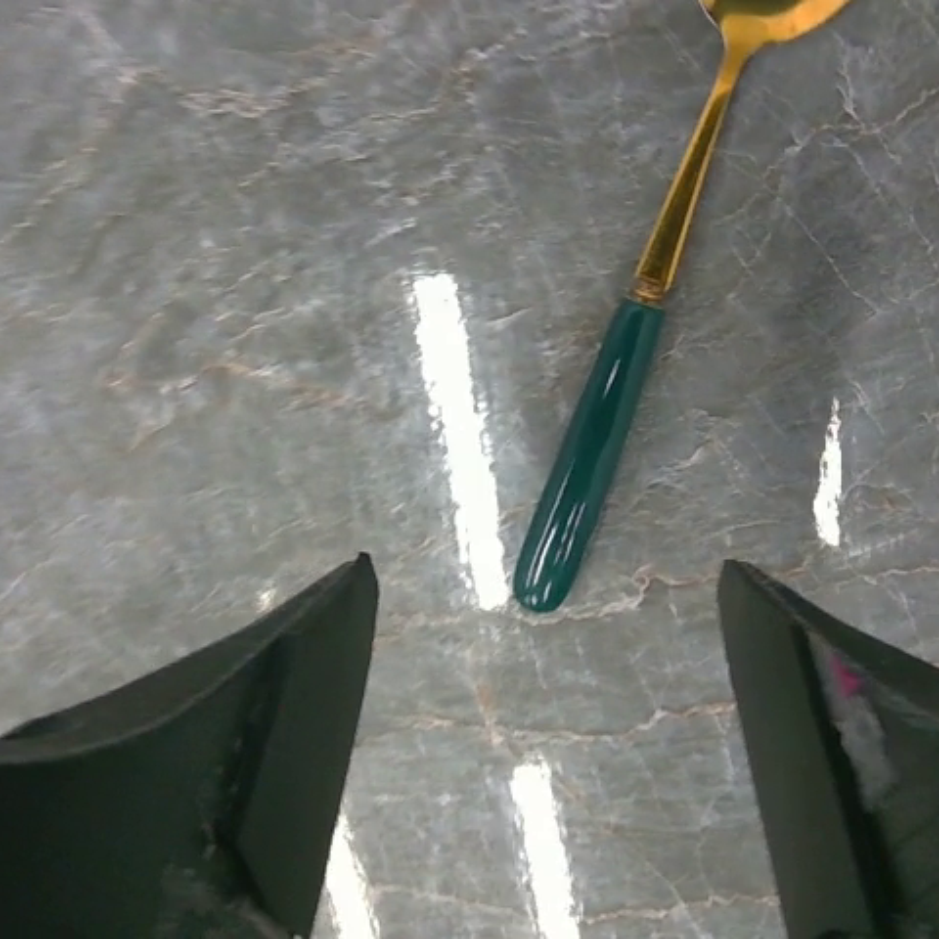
The spoon near (591,464) is how far from the slim teal handle near (566,517)?
(1) 1.2 inches
(2) 0.6 inches
(2) 0.6 inches
I need the width of the slim teal handle.
0.5 inches
Quick question, how long is the slim teal handle?
(1) 3.3 inches
(2) 5.2 inches
(1) 3.3 inches
